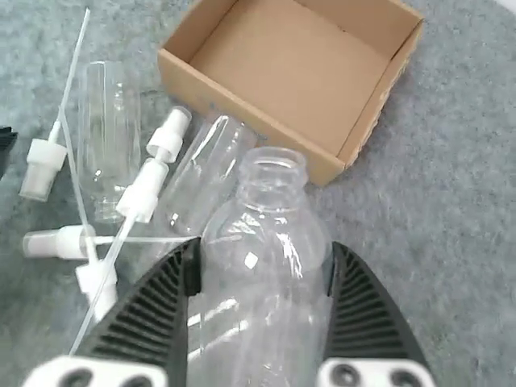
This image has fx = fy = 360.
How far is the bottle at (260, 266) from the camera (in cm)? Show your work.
Physical size ~ 4.4 cm
Edges: (202, 266), (323, 267)
Apparent size = sqrt((323 - 202)**2 + (267 - 266)**2) = 121 px
Depth = focal length * physical size / apparent size = 360 * 4.4 / 121 = 13.1 cm
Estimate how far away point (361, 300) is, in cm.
10.3
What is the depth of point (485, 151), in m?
0.341
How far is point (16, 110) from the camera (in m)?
0.288
